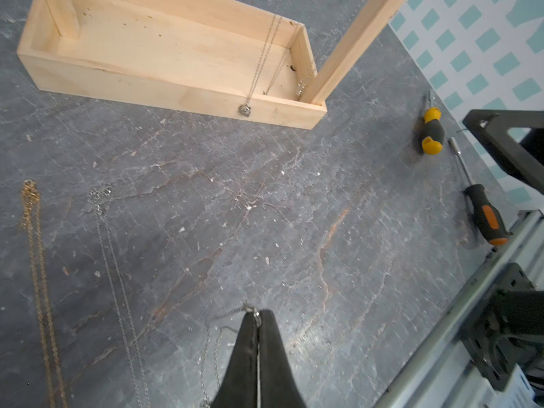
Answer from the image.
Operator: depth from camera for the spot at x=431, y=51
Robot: I'd estimate 58.0 centimetres.
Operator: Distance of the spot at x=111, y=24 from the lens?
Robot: The camera is 24.2 centimetres from the spot at x=111, y=24.
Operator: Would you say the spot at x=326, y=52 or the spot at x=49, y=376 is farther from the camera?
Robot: I'd go with the spot at x=326, y=52.
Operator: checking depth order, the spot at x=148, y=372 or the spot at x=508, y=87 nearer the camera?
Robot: The closer one is the spot at x=148, y=372.
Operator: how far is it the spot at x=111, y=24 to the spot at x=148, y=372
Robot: About 33.3 centimetres apart.
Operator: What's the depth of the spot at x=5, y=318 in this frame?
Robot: The camera is 14.1 centimetres from the spot at x=5, y=318.
